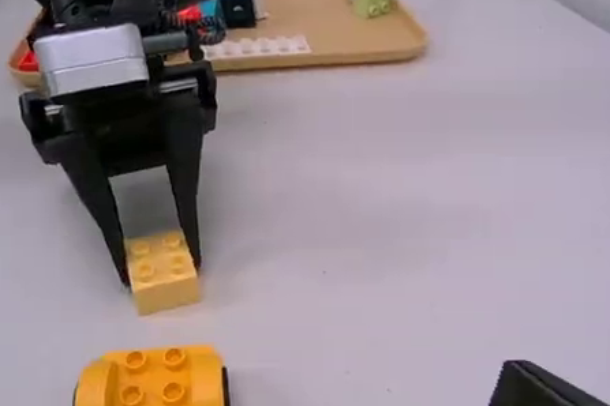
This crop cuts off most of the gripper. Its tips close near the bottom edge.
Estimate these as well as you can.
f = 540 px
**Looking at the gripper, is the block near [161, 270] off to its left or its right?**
left

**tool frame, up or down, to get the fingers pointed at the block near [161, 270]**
down

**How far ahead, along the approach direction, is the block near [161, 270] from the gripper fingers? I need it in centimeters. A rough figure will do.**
15

